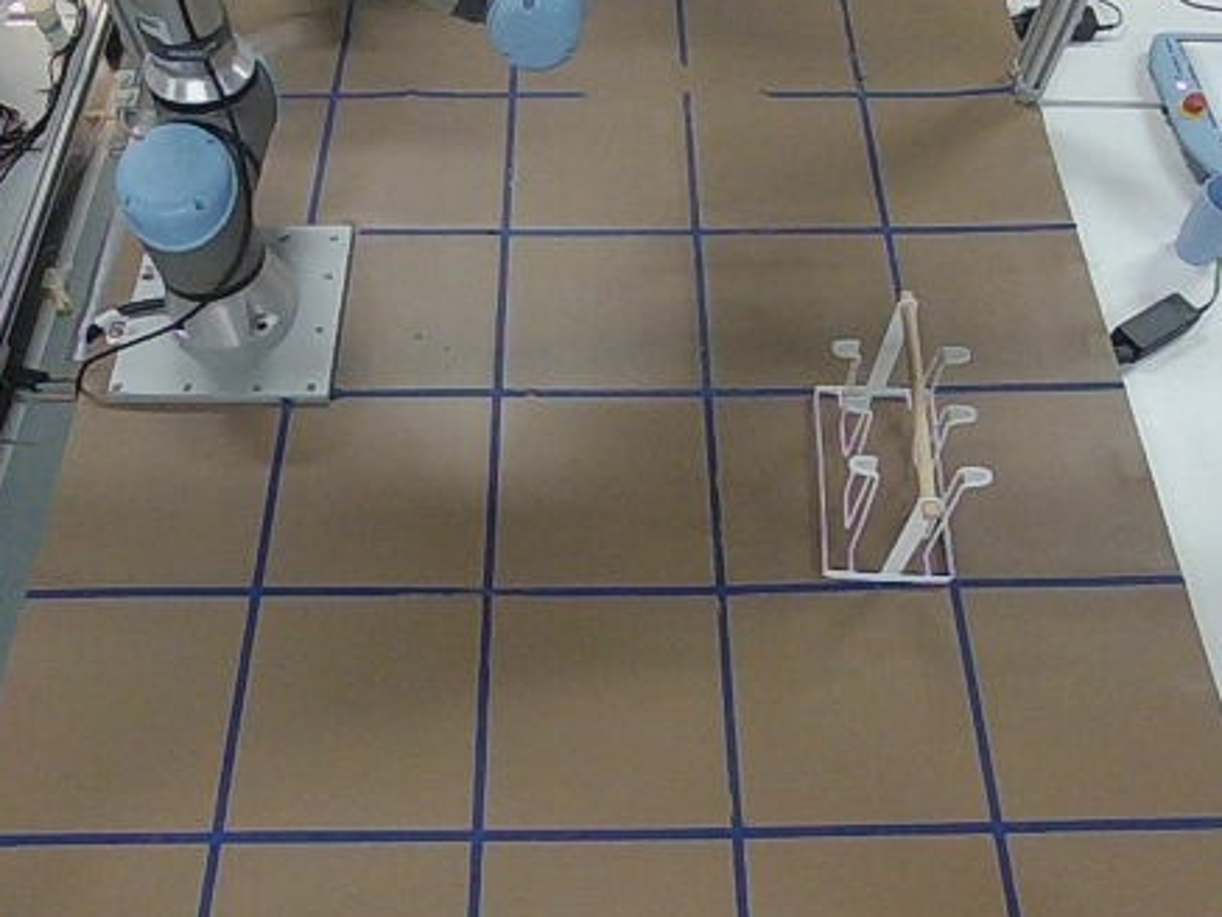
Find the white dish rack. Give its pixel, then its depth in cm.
(893, 496), 110.7 cm
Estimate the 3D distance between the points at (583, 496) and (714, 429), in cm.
16.8
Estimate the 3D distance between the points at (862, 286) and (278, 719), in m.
0.819
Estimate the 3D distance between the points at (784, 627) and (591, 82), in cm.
81.6
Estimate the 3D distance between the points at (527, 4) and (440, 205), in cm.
53.9
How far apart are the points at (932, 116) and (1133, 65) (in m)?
0.408
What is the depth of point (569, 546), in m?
1.087
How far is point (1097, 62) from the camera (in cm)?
155.7
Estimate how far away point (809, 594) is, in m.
1.058
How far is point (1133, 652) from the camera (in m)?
1.025
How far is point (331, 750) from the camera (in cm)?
98.4
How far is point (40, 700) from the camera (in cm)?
100.7
